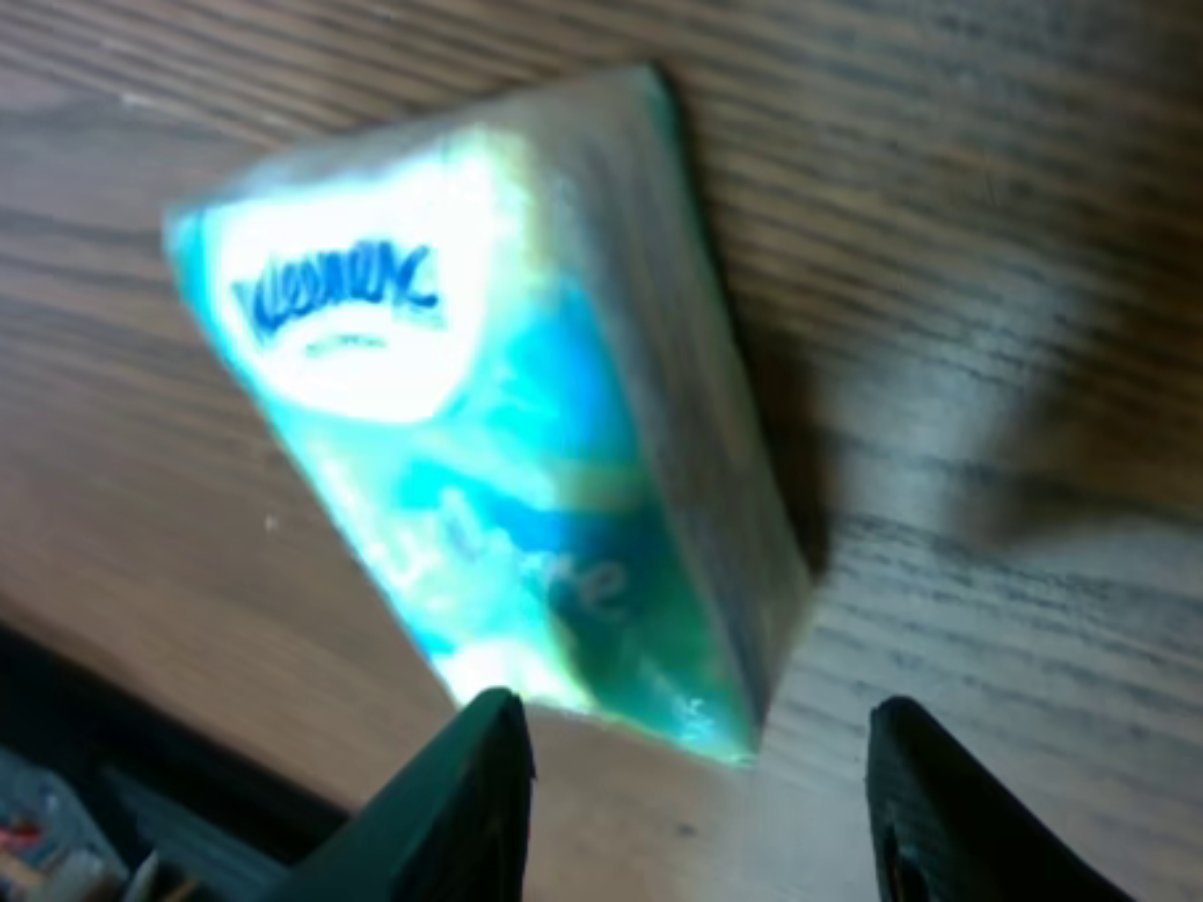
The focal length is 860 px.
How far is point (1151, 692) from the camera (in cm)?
10.5
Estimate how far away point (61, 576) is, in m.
0.231
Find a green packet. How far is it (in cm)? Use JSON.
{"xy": [455, 299], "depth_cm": 7.5}
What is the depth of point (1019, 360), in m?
0.088
